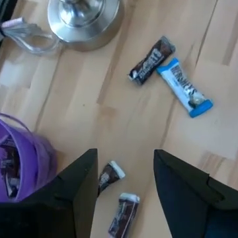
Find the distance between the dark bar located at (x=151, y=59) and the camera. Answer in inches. 12.8
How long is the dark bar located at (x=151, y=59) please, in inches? 3.1
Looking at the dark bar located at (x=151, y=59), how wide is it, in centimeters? 2.5
